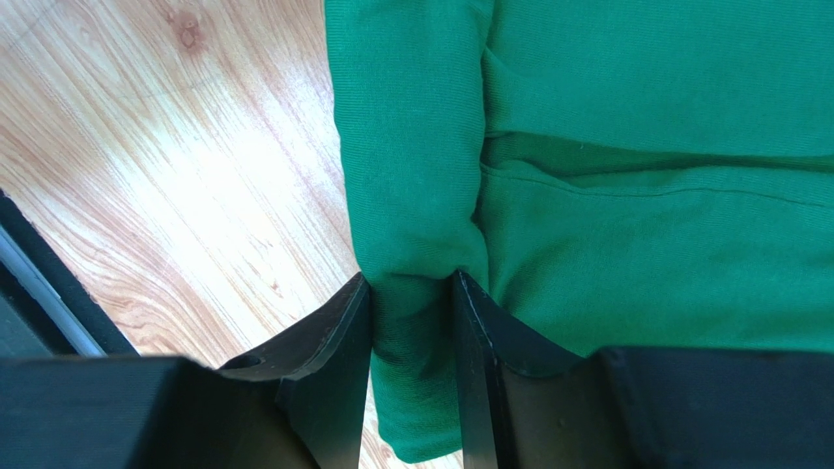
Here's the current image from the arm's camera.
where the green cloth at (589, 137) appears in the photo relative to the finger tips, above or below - Above.
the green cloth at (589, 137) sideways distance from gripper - 6 centimetres to the right.
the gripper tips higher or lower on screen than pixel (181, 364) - Higher.
